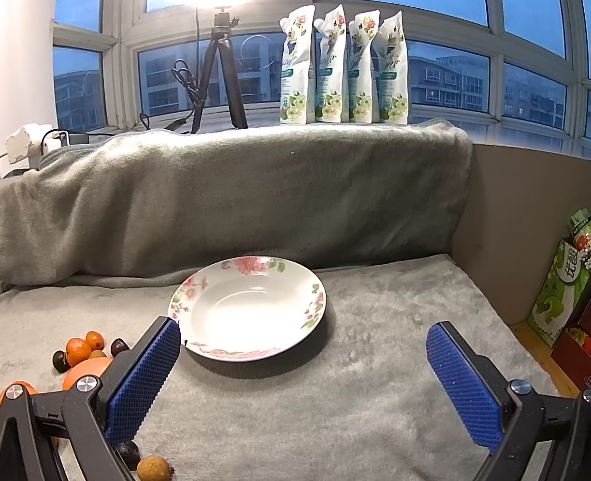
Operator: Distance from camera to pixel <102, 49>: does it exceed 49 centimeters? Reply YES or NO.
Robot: YES.
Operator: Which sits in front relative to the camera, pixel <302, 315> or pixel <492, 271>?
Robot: Pixel <302, 315>.
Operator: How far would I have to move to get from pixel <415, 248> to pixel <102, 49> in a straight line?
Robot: Approximately 119.0 centimeters.
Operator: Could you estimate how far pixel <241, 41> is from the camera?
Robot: Approximately 90.5 centimeters.
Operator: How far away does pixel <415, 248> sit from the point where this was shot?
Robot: Approximately 42.4 centimeters.
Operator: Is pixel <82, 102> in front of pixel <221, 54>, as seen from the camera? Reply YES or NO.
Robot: NO.
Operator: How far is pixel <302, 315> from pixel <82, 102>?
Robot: Approximately 104.9 centimeters.
